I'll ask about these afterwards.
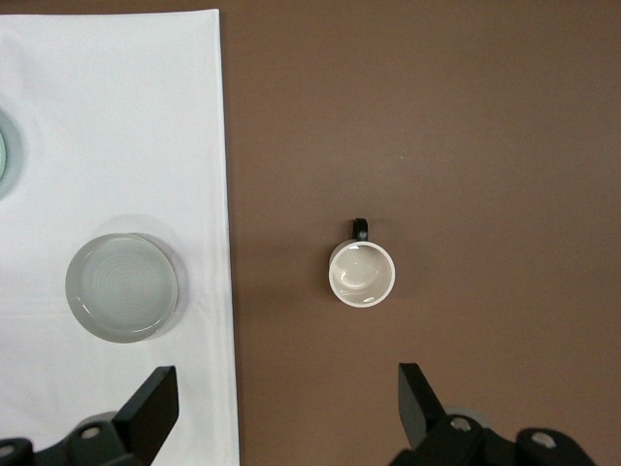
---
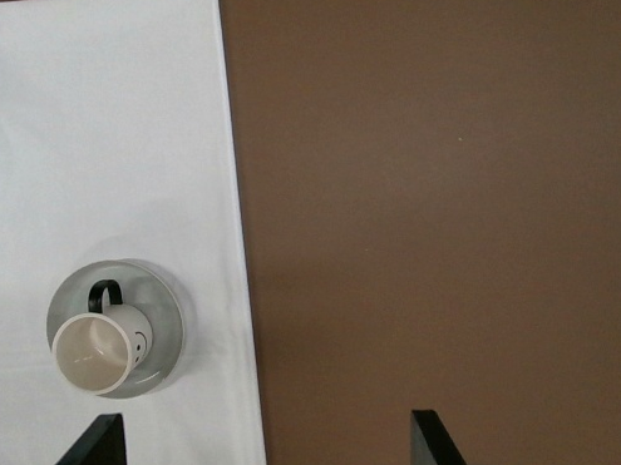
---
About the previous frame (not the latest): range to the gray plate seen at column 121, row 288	24.3 inches
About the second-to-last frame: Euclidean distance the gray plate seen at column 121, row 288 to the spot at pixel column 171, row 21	17.1 inches
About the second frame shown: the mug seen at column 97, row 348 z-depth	24.5 inches
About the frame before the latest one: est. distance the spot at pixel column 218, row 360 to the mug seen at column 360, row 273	11.0 inches
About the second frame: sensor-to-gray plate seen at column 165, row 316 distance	24.6 inches
